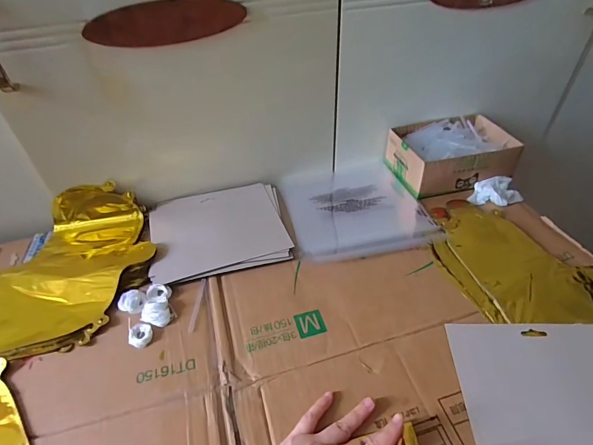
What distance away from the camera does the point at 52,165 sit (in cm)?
54.3

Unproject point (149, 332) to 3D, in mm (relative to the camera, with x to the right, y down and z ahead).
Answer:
(-178, 133, 444)

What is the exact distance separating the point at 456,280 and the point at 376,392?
19.2 centimetres

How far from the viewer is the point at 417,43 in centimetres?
59.2

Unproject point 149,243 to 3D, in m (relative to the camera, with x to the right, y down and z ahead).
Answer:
(-0.214, 0.031, 0.536)

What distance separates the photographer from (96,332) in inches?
17.64

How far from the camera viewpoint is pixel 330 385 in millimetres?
394

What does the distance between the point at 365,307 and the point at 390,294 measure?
0.041 m

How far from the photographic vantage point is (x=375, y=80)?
625mm

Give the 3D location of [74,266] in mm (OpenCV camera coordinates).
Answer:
(-309, 62, 513)

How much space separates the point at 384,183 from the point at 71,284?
54.9cm

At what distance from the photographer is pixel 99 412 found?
0.382 metres

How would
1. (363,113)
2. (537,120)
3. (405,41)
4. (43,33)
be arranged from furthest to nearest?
(537,120)
(363,113)
(405,41)
(43,33)

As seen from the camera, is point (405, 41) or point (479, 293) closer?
point (479, 293)

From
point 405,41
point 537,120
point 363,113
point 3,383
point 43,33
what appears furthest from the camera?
point 537,120

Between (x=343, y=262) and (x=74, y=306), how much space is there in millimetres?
354

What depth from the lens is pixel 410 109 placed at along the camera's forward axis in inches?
25.97

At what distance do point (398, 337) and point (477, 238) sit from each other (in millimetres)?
230

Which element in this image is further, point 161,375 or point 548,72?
point 548,72

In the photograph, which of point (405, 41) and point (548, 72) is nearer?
point (405, 41)

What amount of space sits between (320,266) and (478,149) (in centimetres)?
33.4

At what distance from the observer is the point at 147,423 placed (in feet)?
1.221

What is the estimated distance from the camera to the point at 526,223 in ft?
1.838
